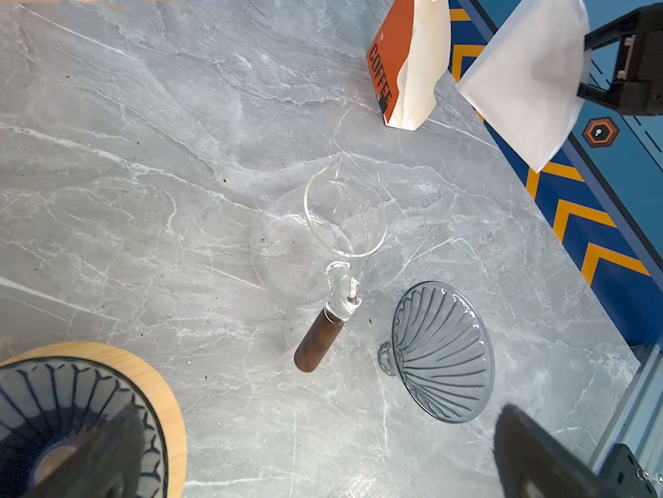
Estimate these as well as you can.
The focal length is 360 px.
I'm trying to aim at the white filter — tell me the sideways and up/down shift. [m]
0.180 m to the right and 0.059 m up to line up with the white filter.

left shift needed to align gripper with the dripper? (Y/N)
Y

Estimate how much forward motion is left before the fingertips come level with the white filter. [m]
Roughly 0.265 m.

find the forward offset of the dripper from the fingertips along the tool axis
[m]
About 0.045 m, forward only.

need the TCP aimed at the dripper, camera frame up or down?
Down from the camera's view.

